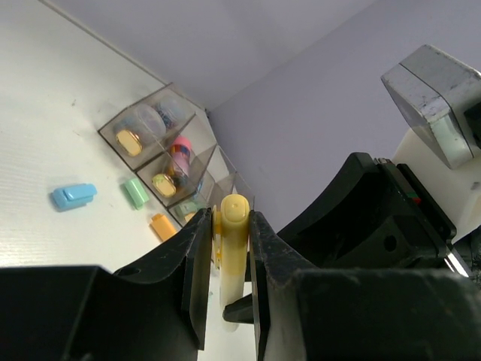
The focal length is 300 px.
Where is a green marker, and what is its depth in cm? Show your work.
Position in the image: (139, 197)
Edges: (130, 179), (143, 206)
Apparent span = √((143 - 130)² + (206 - 179)²) = 30 px
Actual span ≈ 4.1 cm
Distance from the camera = focal length × actual span / apparent span = 300 × 4.1 / 30 = 41.0 cm
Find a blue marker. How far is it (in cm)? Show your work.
Position in the image: (76, 195)
Edges: (72, 185), (77, 207)
Apparent span = √((77 - 72)² + (207 - 185)²) = 23 px
Actual span ≈ 2.4 cm
Distance from the camera = focal length × actual span / apparent span = 300 × 2.4 / 23 = 31.3 cm
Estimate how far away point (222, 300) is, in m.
0.176
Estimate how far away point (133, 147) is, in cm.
41.4
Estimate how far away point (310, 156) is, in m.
0.770
